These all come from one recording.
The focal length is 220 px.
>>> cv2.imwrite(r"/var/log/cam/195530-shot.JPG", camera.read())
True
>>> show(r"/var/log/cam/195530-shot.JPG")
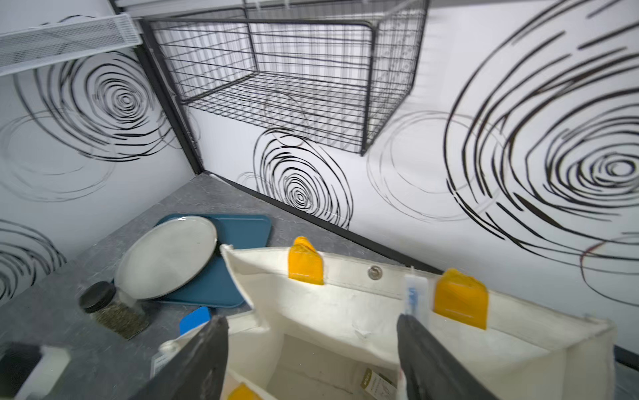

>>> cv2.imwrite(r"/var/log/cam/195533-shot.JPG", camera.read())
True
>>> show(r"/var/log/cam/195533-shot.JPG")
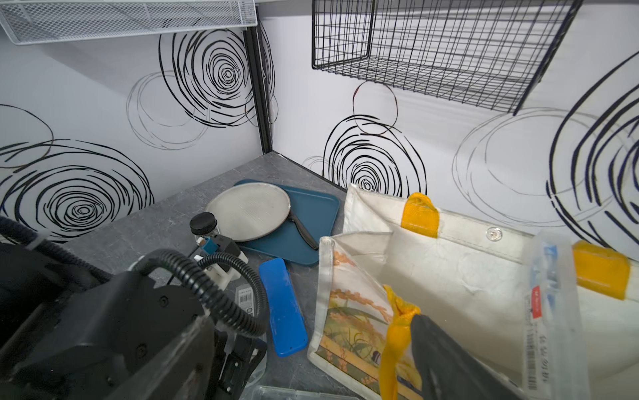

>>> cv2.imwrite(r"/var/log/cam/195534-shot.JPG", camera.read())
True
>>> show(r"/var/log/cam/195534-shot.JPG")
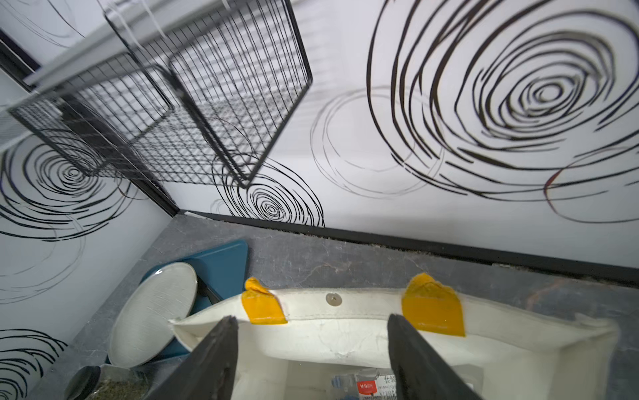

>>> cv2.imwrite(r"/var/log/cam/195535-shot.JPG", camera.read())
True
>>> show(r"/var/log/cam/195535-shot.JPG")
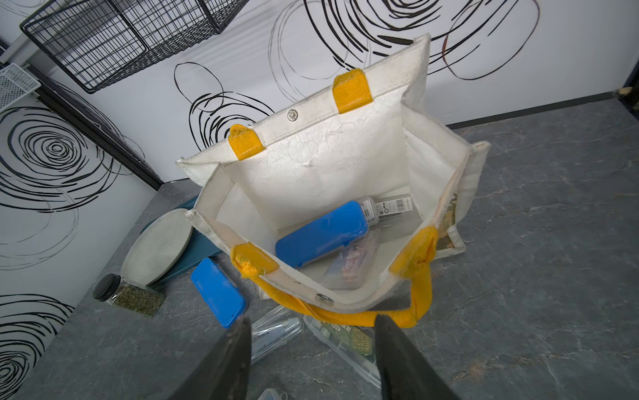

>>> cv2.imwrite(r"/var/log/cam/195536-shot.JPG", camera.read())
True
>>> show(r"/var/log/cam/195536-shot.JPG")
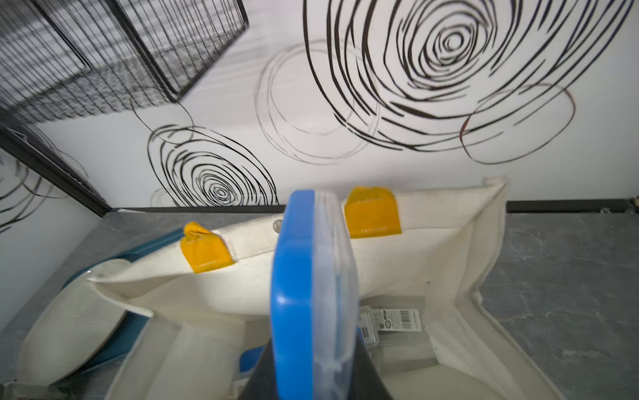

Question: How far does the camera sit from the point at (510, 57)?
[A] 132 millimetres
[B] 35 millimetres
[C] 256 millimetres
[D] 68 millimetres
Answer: C

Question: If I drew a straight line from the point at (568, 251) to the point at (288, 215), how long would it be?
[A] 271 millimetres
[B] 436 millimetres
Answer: B

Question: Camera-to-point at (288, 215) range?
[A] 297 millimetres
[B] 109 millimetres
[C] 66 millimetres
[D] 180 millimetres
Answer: C

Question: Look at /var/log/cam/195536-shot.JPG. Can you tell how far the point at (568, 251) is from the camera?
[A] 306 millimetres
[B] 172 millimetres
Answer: A

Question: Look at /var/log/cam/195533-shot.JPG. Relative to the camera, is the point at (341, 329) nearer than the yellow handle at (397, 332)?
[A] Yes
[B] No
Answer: B

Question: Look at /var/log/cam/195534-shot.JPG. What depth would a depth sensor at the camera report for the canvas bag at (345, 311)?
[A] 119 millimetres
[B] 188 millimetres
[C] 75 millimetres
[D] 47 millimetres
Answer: B

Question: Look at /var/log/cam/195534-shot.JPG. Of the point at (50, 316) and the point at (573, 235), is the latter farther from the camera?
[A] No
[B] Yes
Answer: A

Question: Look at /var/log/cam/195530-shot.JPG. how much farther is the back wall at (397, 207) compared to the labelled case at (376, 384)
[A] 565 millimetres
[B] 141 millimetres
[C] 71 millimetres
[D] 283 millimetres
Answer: B

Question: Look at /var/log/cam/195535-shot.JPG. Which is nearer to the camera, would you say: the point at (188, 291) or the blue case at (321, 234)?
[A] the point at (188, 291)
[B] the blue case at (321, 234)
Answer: B

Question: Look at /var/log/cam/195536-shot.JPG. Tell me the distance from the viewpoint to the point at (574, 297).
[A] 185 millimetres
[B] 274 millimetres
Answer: B

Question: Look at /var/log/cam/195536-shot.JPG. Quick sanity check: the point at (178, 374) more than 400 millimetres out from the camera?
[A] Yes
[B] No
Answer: B

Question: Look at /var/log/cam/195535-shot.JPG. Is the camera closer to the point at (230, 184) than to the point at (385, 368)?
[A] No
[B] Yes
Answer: A

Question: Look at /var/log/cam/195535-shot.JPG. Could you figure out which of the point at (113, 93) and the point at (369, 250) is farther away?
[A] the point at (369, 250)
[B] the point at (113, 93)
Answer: B

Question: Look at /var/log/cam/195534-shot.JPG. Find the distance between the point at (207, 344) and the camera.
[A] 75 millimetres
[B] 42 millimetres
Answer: A

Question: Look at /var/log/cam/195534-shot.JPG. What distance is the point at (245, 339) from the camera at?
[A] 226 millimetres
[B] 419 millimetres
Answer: A

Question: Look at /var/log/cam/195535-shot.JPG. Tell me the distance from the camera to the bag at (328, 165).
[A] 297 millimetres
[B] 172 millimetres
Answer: A

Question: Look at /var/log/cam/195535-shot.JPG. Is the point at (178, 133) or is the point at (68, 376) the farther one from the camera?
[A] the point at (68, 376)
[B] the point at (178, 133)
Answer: B

